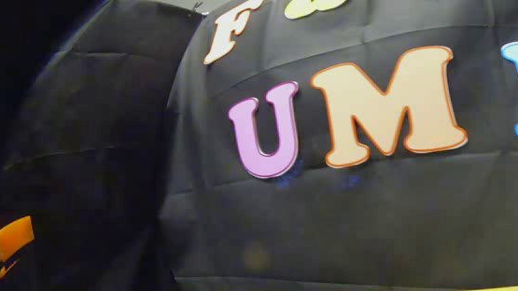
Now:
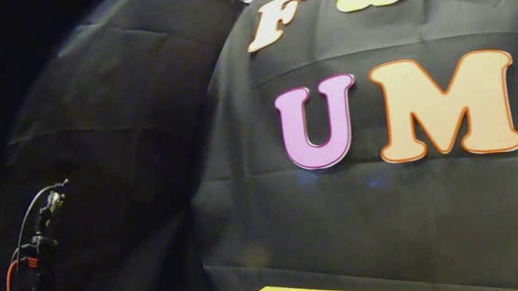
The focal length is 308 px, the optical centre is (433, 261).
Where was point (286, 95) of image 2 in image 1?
[237, 106]
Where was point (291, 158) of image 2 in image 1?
[246, 168]
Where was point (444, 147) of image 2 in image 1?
[387, 149]
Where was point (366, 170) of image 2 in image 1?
[316, 176]
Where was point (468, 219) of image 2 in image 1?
[416, 220]
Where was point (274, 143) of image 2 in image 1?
[231, 153]
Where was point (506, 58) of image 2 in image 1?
[446, 53]
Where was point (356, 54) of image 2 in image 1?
[301, 60]
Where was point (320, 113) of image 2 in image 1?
[269, 122]
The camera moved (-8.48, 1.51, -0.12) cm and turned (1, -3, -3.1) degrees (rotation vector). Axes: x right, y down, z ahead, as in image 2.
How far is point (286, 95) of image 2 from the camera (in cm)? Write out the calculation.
Same point in image 1: (237, 106)
Lens distortion: too large to triangulate
Estimated depth ≈ 74.5 cm
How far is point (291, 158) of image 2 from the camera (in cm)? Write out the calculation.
Same point in image 1: (246, 168)
Lens distortion: too large to triangulate
Estimated depth ≈ 81.9 cm
